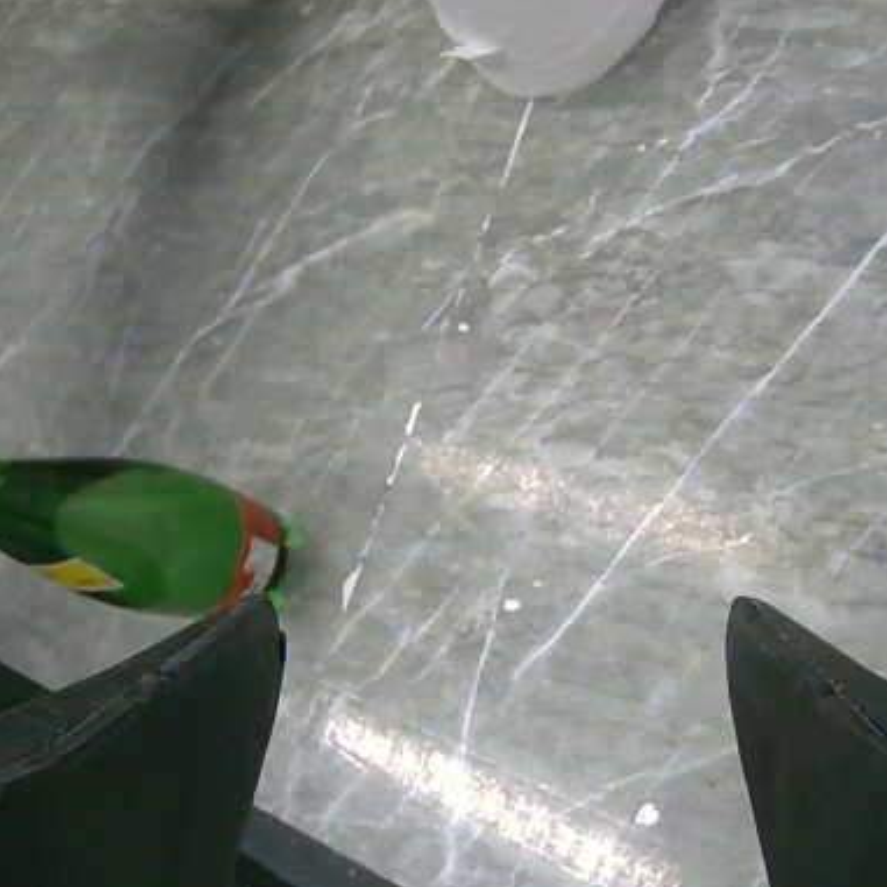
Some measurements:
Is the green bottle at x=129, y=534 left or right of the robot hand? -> Confirmed: left.
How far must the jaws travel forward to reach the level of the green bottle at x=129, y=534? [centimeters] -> Around 15.1 cm to go.
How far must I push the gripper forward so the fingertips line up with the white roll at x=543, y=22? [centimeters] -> The white roll at x=543, y=22 is 35.9 cm ahead.
